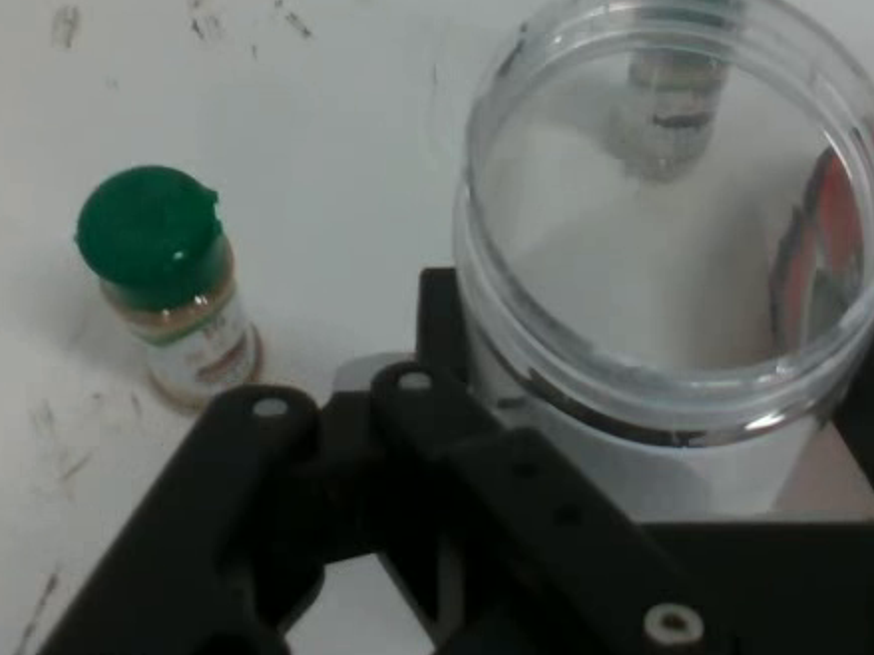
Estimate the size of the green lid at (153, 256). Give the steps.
True span ≈ 4.0 cm
Edges: (136, 167), (163, 308)
Span in pixels = √((163 - 136)² + (308 - 167)²) = 144 px
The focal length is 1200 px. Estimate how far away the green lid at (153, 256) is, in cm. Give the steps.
Depth = focal length · true span / span in pixels = 1200 · 4.0 / 144 = 33.3 cm
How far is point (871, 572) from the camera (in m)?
0.11
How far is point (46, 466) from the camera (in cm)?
39.5
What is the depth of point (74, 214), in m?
0.45
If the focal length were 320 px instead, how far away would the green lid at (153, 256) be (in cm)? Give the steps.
Depth = focal length · true span / span in pixels = 320 · 4.0 / 144 = 8.9 cm
